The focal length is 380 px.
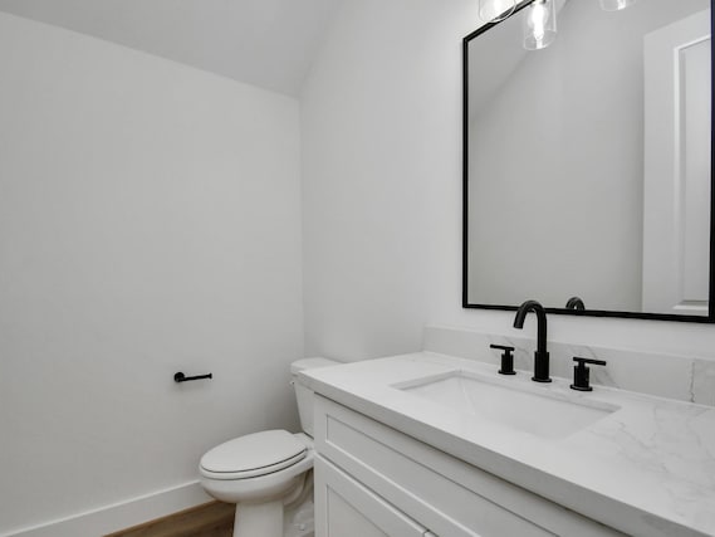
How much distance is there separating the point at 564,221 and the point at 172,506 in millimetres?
2056

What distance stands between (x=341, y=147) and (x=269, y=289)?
2.86 ft

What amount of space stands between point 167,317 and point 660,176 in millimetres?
1939

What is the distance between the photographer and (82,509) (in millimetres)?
1621

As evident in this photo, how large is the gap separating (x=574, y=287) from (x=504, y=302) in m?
0.21

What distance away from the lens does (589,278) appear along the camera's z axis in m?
0.97

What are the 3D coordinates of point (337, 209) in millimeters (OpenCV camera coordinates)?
(-100, -300, 1912)

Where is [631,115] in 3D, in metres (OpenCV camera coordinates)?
(0.66, -0.37, 0.89)

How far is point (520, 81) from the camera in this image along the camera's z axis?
3.71 feet

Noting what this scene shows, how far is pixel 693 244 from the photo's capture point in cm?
79

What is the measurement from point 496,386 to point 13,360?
1.83 m

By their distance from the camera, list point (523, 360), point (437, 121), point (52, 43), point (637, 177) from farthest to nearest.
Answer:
point (52, 43) → point (437, 121) → point (523, 360) → point (637, 177)

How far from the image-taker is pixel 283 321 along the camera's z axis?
2183 mm

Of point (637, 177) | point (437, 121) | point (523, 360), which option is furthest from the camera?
point (437, 121)

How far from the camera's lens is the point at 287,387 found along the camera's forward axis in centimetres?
218

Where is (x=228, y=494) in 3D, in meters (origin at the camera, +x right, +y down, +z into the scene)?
(-0.48, 0.84, 1.40)

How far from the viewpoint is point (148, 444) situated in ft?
5.80

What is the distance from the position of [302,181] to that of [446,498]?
1890 millimetres

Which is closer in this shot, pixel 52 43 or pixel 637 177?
pixel 637 177

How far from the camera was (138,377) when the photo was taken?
1.76 meters

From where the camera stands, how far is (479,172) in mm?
1227
